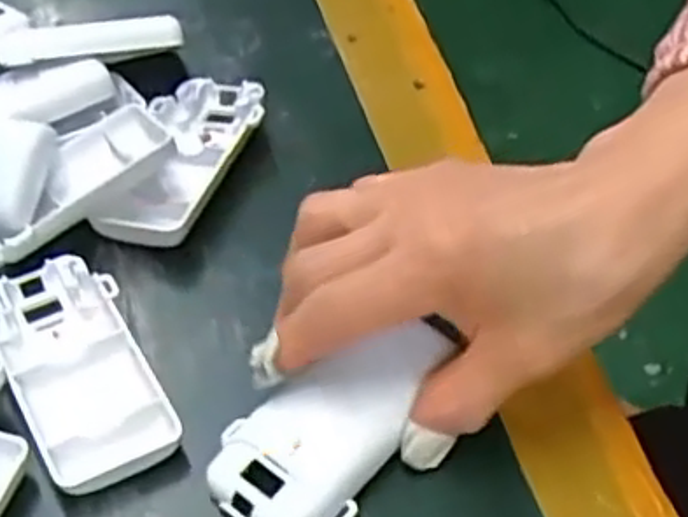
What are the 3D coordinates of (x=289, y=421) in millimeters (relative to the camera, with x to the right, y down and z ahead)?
(-18, 54, 319)

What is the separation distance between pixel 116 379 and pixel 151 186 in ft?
0.299

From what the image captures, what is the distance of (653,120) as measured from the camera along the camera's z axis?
326 mm

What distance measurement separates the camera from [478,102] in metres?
1.797

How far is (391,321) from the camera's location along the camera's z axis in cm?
30.1

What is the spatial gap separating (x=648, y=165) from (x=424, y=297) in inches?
3.08

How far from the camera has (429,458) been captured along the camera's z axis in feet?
1.054

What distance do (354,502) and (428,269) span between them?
81mm

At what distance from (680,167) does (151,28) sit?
0.236m

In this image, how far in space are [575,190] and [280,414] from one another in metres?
0.115

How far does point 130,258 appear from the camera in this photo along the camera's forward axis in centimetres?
39.1

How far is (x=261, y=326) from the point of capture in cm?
36.3

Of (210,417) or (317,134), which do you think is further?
(317,134)

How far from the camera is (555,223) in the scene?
0.951 ft

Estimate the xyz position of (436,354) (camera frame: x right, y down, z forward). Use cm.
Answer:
(3.0, 3.3, 33.1)

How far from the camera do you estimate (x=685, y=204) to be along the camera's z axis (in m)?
0.298

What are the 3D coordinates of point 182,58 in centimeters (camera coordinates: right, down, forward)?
(-7.7, -9.3, 47.2)

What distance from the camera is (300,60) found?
484 millimetres

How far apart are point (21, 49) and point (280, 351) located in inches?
8.01
